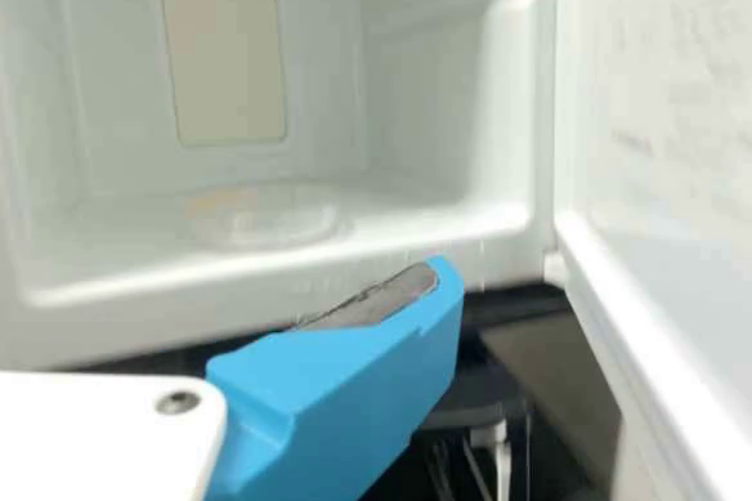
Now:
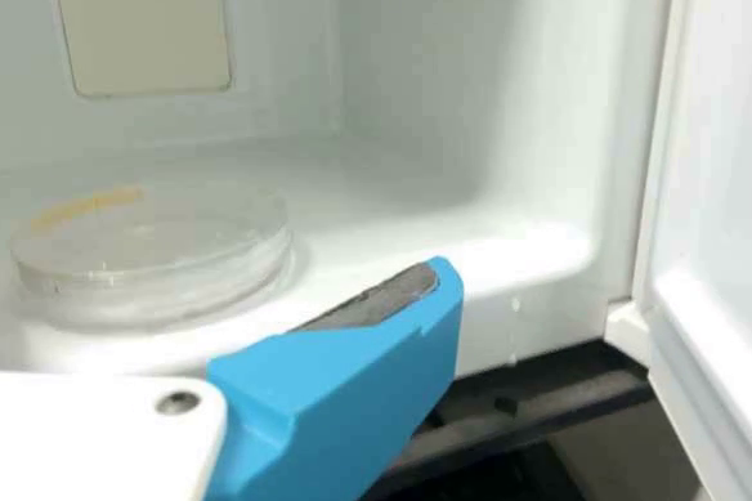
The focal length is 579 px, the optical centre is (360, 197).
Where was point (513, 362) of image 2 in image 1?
[482, 288]
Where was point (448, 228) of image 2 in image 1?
[442, 214]
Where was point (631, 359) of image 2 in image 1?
[562, 290]
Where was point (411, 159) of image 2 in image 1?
[419, 181]
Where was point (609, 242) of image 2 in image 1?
[539, 212]
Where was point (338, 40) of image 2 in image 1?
[364, 101]
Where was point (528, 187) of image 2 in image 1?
[492, 185]
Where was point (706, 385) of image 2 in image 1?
[591, 284]
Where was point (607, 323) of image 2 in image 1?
[544, 265]
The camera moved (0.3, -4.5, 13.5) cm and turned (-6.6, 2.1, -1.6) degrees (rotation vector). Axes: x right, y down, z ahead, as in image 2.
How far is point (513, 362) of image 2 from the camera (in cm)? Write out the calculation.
Same point in image 1: (482, 288)
Lens distortion: small
Without the rotation = (482, 288) rotated by (6.6, -2.1, 1.6) degrees = (457, 223)
Shift in y = 223 − 362 = -139 px
Pixels from centre = 223 − 197 = 26 px
Depth = (focal length × move down − pixels from centre × move ahead) ÷ shift = (579 × (-4.5) − 26 × 13.5) ÷ (-139) = (-2605.5 − 351) ÷ (-139) = -2956.5 ÷ (-139) = 21.3 cm
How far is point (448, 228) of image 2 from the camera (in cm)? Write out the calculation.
Same point in image 1: (442, 214)
Lens distortion: small
Without the rotation = (442, 214) rotated by (6.6, -2.1, 1.6) degrees = (421, 149)
Shift in y = 149 − 228 = -79 px
Pixels from centre = 149 − 197 = -48 px
Depth = (focal length × move down − pixels from centre × move ahead) ÷ shift = (579 × (-4.5) − (-48) × 13.5) ÷ (-79) = (-2605.5 − (-648)) ÷ (-79) = -1957.5 ÷ (-79) = 24.8 cm
